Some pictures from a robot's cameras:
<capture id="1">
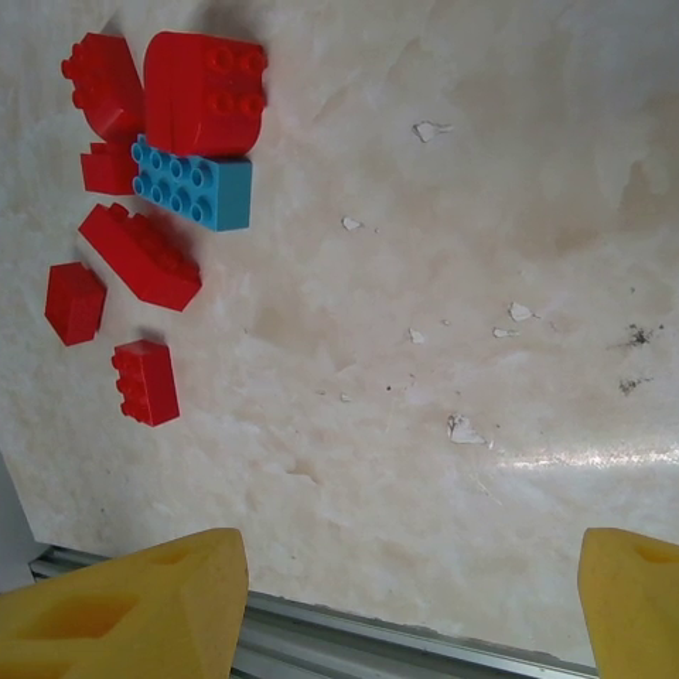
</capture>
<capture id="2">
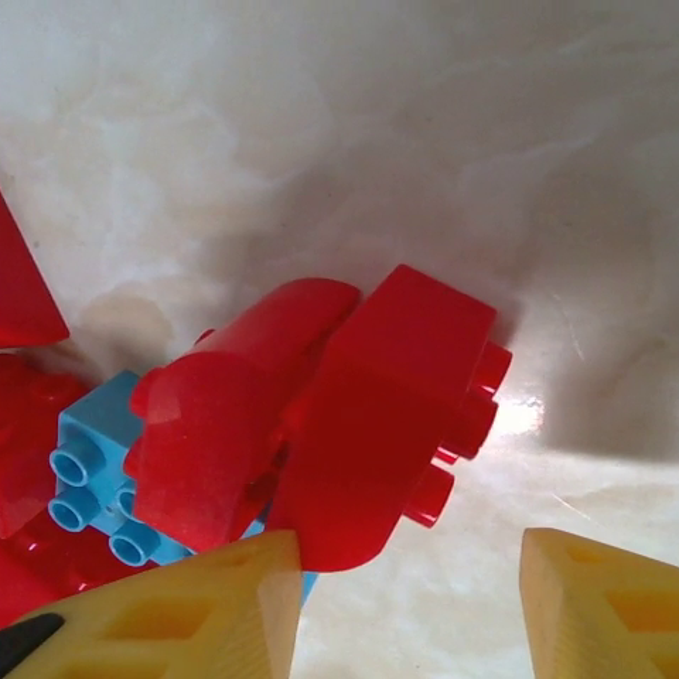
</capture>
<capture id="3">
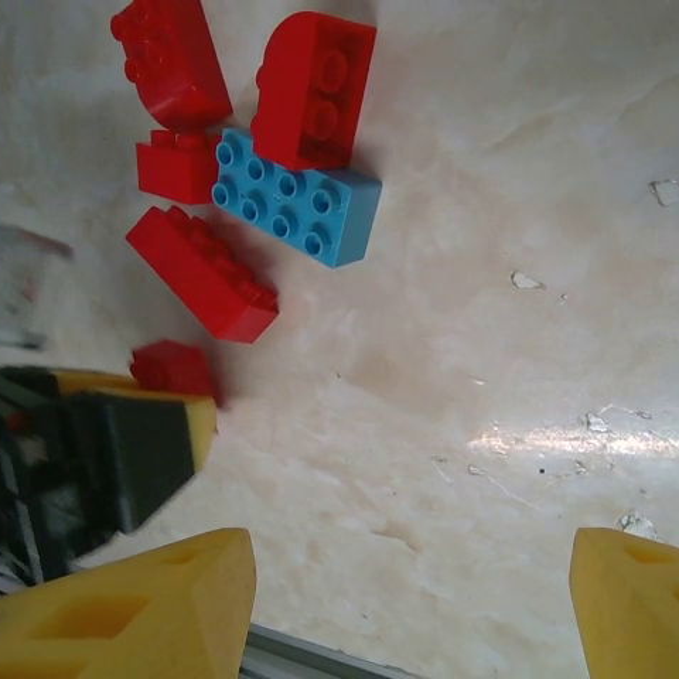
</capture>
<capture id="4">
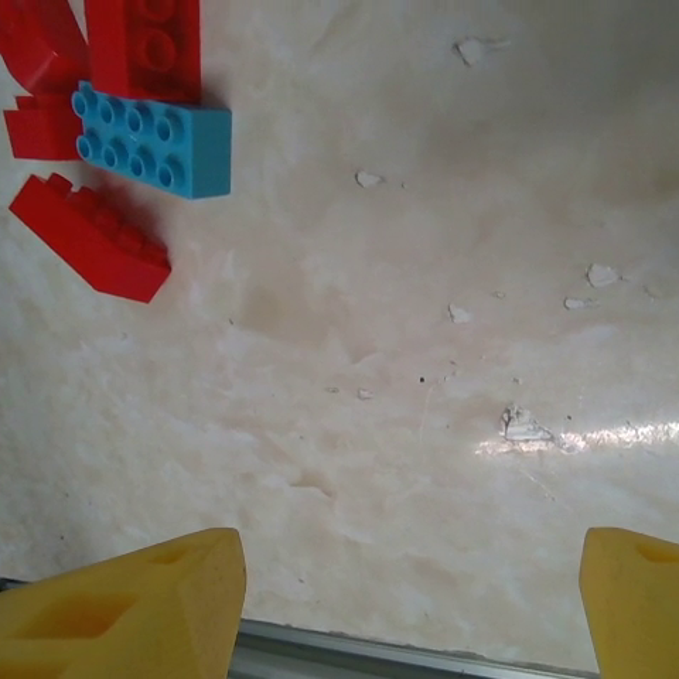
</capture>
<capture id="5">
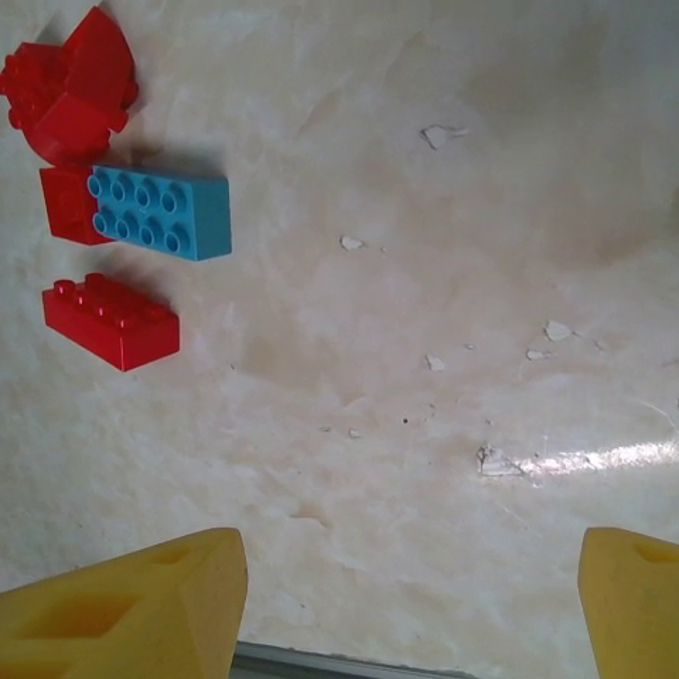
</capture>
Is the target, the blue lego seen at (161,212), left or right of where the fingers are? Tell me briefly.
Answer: Left for the blue lego seen at (161,212).
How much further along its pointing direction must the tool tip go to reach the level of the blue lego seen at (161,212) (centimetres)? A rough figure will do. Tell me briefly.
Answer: 16 cm in the pointing direction.
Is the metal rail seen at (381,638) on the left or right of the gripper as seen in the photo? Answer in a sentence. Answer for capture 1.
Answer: I'm going with left.
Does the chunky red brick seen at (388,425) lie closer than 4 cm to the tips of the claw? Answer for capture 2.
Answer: yes
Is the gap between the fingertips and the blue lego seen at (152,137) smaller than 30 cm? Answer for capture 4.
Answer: yes
